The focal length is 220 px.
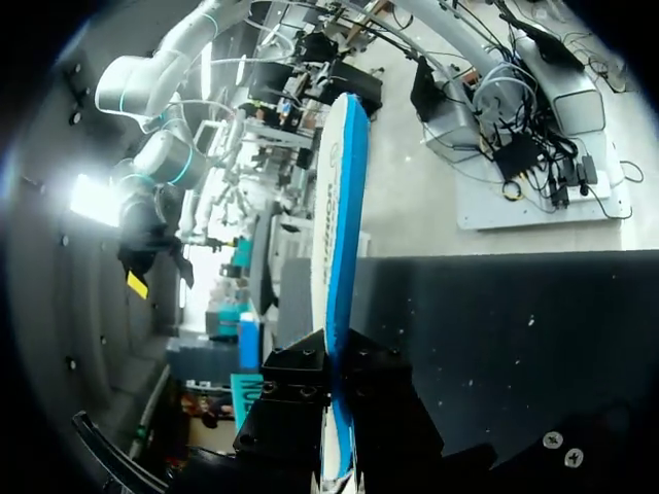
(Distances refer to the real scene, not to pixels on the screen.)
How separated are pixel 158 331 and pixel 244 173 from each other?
164.14 inches

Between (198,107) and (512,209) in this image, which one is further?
(198,107)

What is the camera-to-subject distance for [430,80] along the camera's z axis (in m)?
0.614

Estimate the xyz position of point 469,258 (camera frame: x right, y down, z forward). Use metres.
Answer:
(0.104, 0.005, 0.147)

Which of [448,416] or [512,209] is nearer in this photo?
[448,416]

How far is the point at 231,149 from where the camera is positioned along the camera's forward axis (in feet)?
4.686

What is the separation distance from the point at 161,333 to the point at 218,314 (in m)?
3.826

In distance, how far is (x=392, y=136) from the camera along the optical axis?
146.3cm

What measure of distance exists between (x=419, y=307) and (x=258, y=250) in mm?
1546

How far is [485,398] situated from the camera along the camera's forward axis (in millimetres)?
101

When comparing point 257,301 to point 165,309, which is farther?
point 165,309

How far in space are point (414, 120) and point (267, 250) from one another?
1313 mm

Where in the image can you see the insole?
(339,237)

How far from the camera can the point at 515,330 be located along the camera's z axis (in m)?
0.099

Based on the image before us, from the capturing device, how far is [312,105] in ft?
8.339

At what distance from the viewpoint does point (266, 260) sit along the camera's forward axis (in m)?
1.236

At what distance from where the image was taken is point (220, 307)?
70.94 inches

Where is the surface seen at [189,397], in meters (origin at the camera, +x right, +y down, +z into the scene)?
(-2.903, 2.885, 2.871)
